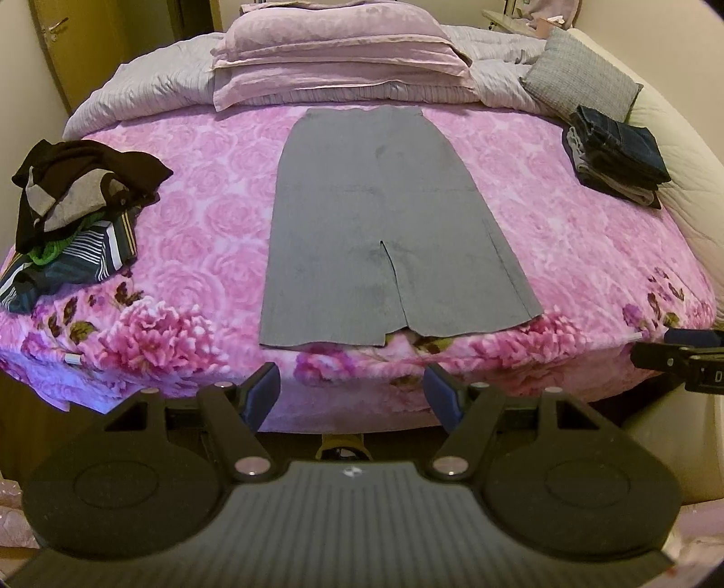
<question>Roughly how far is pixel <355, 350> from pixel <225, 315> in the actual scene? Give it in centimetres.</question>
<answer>21.3 centimetres.</answer>
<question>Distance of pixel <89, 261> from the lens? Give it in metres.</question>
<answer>0.526 metres.</answer>
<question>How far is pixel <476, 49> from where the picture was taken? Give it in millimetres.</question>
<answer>1006 millimetres.</answer>
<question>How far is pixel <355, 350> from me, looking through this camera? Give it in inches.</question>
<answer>19.4 inches.</answer>
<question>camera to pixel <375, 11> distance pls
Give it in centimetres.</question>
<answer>77.3 centimetres.</answer>
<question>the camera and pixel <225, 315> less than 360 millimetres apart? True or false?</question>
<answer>False.</answer>
